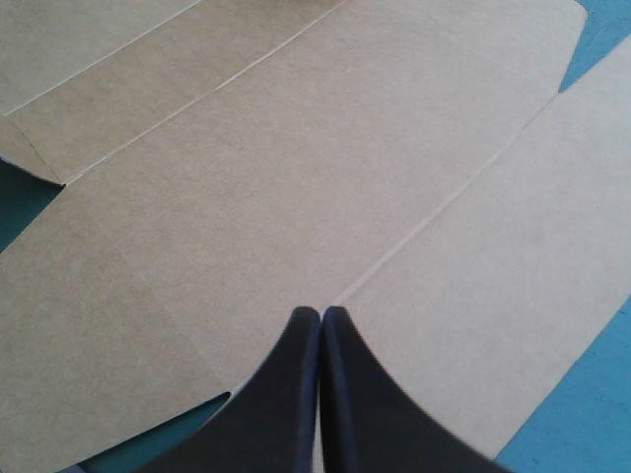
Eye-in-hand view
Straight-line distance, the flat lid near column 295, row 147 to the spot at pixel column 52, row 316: 6.8 inches.
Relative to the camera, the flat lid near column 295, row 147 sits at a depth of 12.6 inches.
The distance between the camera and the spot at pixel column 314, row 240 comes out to 11.1 inches.
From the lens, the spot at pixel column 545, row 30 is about 14.2 inches away.
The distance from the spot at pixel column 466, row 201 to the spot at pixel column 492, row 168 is 1.2 inches.
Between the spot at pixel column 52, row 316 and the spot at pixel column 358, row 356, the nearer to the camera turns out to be the spot at pixel column 358, row 356.
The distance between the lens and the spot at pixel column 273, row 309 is 10.2 inches.
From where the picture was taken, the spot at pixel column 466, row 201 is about 11.3 inches away.
